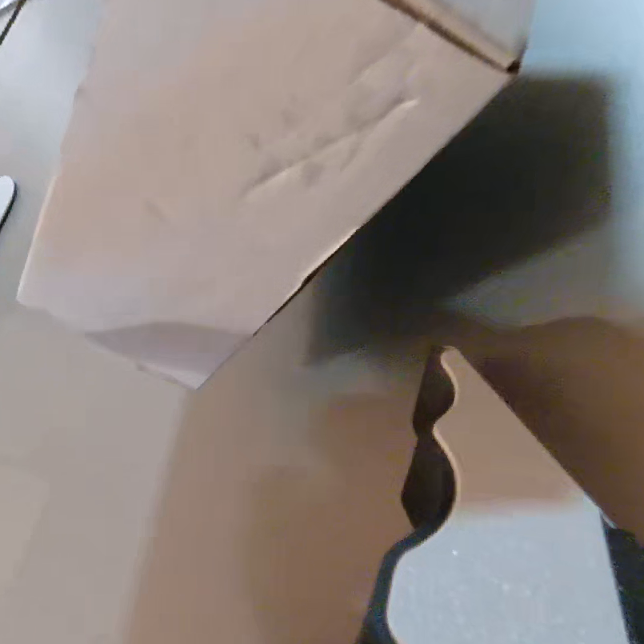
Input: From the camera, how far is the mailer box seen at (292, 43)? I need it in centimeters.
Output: 9.5 cm
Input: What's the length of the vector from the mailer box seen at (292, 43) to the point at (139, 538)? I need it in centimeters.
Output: 14.8 cm
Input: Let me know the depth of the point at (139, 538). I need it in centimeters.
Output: 18.6 cm
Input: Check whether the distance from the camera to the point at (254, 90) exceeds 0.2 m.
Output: no
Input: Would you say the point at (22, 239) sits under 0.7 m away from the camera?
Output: yes
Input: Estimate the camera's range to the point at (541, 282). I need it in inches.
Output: 6.8 in
